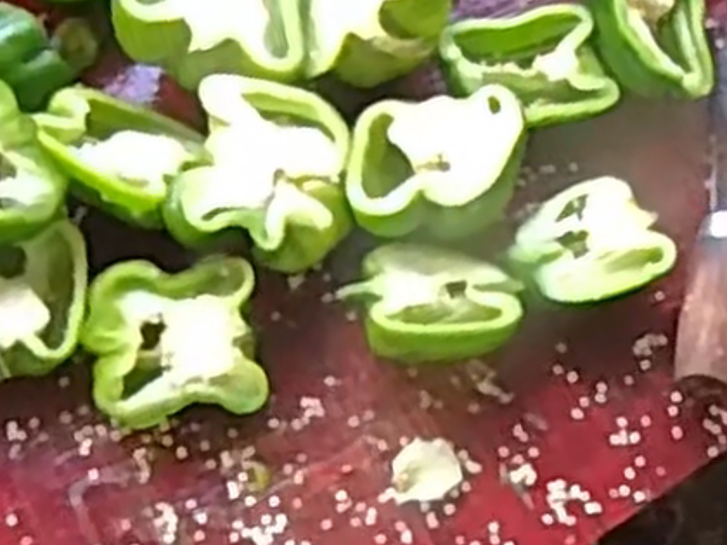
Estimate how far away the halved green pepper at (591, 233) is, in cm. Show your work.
Edge pixels: (534, 294), (646, 209)
True size ~ 6.7 cm
Apparent size = sqrt((646 - 534)**2 + (294 - 209)**2) = 141 px
Focal length ~ 1240 px
Depth = focal length * true size / apparent size = 1240 * 6.7 / 141 = 58.9 cm
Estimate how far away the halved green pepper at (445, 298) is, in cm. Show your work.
Edge pixels: (342, 289), (521, 325)
True size ~ 8.3 cm
Apparent size = sqrt((521 - 342)**2 + (325 - 289)**2) = 183 px
Depth = focal length * true size / apparent size = 1240 * 8.3 / 183 = 56.2 cm
